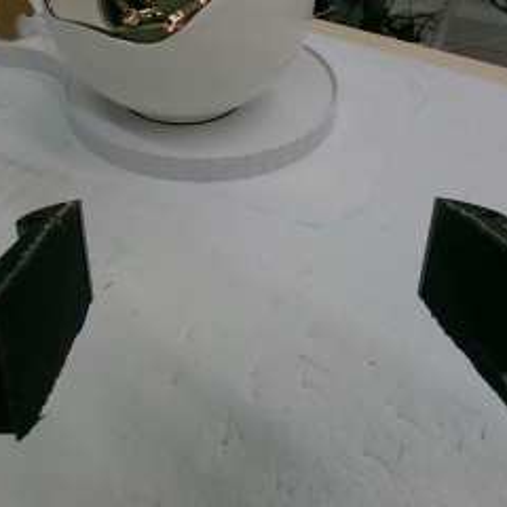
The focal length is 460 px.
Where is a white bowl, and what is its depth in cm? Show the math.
Position in the image: (184, 79)
Edge pixels: (66, 61), (290, 61)
Size in pixels = 290 - 66 = 224 px
Physical size ≈ 10.8 cm
Distance from the camera = focal length × physical size / size in pixels = 460 × 10.8 / 224 = 22.2 cm
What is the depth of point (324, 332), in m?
0.18
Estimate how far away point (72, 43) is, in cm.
20.7
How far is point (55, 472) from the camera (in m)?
0.14
